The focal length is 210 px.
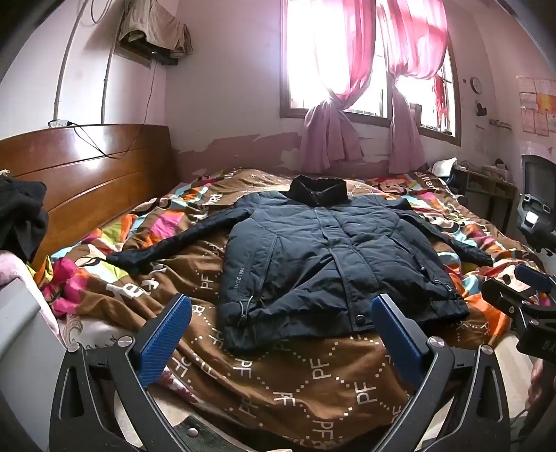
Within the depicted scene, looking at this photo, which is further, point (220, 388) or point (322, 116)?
point (322, 116)

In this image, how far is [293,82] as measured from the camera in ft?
4.218

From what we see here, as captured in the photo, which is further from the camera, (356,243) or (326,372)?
(356,243)

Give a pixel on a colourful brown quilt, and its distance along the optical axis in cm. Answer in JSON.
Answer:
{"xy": [278, 375], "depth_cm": 24.2}

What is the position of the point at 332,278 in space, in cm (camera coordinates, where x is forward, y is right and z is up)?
(34.0, 8.8, -7.2)

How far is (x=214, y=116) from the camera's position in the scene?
1364mm

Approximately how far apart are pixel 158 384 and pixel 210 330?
0.125 m

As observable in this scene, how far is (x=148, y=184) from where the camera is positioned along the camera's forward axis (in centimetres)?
109.0

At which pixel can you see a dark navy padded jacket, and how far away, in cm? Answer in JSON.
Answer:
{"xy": [323, 257], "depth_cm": 41.2}

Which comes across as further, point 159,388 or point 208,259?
point 208,259

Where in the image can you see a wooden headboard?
[87,174]

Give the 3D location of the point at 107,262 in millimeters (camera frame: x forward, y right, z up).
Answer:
(416, -442, -71)

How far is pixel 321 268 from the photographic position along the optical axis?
0.386 metres

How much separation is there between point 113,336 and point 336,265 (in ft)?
1.302

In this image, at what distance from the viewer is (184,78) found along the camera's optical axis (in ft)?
3.951

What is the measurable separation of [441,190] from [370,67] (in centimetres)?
104.4

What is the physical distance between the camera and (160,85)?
3.693ft

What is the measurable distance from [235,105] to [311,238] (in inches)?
52.46

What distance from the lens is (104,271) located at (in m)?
0.372

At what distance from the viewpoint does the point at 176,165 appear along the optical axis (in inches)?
58.69
